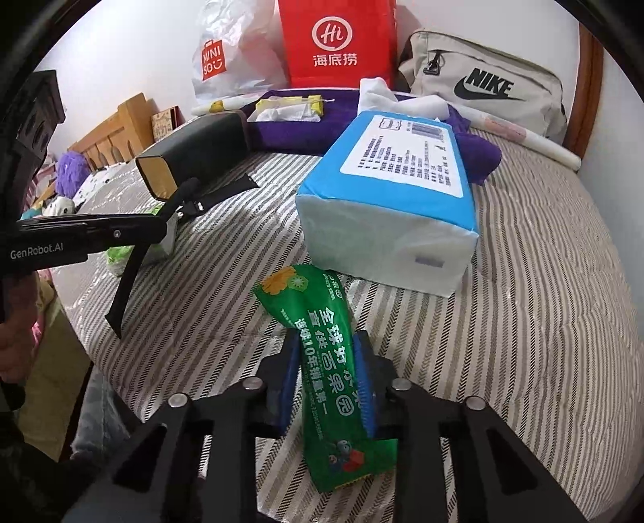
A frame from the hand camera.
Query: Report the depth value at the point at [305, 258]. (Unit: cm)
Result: I'd estimate 16.5 cm.
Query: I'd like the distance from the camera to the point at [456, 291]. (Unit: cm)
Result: About 14.0 cm from the camera.
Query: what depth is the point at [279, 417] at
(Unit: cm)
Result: Depth: 6.4 cm.
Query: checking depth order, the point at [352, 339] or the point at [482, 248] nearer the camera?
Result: It's the point at [352, 339].
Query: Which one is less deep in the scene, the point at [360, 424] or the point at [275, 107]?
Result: Closer: the point at [360, 424]
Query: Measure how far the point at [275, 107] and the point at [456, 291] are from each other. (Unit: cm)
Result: 36.3 cm
